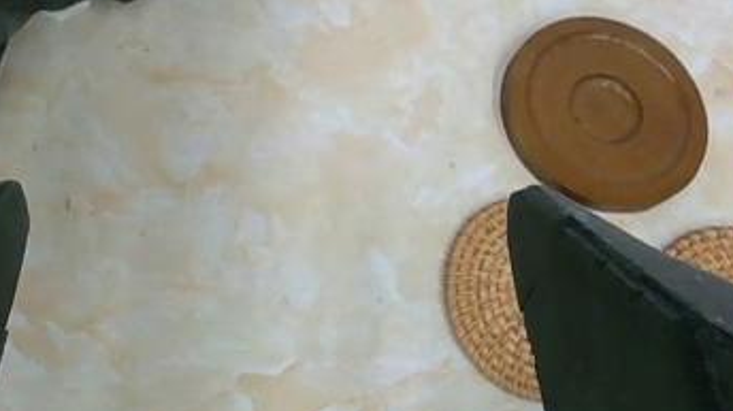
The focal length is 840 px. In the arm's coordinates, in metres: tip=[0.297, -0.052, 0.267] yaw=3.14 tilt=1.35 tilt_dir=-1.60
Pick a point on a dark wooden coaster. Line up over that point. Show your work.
Dark wooden coaster: pixel (604, 111)
Where the gripper would land: (217, 400)
Gap right in the image ≈ 0.200 m
Gap up in the image ≈ 0.146 m
Image right, in the arm's axes = (cos(yaw), sin(yaw)) = (cos(3.14), sin(3.14)) = (-1.000, 0.002)
Image up, in the arm's axes = (-sin(yaw), cos(yaw)) = (-0.002, -1.000)
Move = gap right · image right + gap up · image up = 0.200 · (-1.000, 0.002) + 0.146 · (-0.002, -1.000) = (-0.200, -0.146) m
New position = tip + move = (0.297, -0.052) + (-0.200, -0.146) = (0.097, -0.198) m
Distance to move = √((-0.200)² + (-0.146)²) = 0.248 m
Lined up before the move (within 0.02 m)? 0.248 ≥ 0.02, so no
